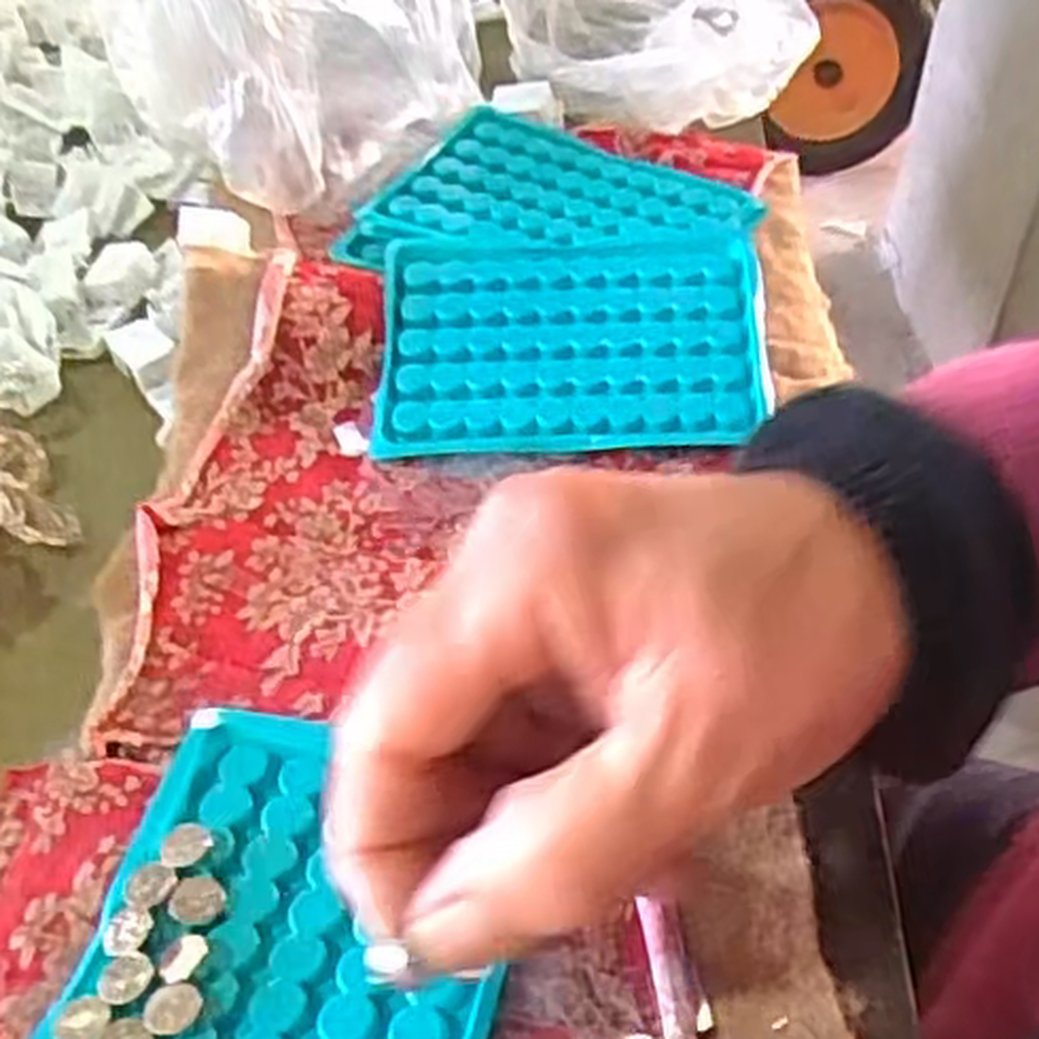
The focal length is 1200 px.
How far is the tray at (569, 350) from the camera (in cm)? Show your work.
Opposite edges: (382, 354), (765, 352)
Physical size ≈ 13.1 cm
Size in the image = √((765 - 382)² + (354 - 352)²) = 383 px
Distance = focal length · physical size / size in the image = 1200 · 13.1 / 383 = 41.0 cm
